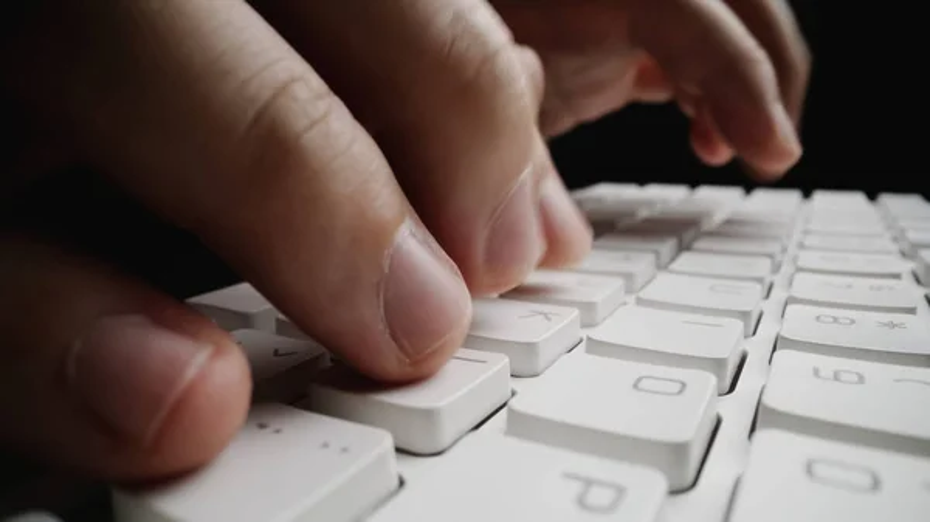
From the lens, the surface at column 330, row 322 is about 0.07 m away.
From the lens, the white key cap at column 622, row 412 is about 0.07 m away.
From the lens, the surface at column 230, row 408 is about 0.06 m away.
